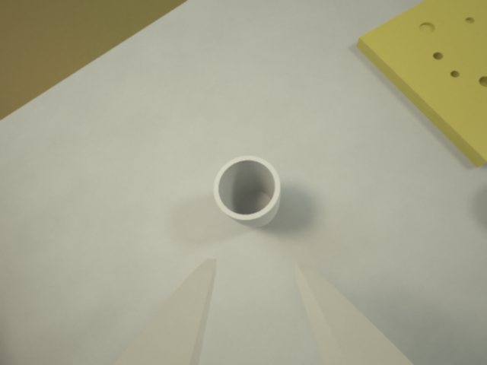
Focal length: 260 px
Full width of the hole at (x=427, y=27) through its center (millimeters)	17 mm
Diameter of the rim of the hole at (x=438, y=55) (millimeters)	10 mm
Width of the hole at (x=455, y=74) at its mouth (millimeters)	9 mm
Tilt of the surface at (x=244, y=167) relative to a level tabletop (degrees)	89 deg
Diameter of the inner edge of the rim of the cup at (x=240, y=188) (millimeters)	45 mm
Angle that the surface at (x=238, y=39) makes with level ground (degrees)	0 deg
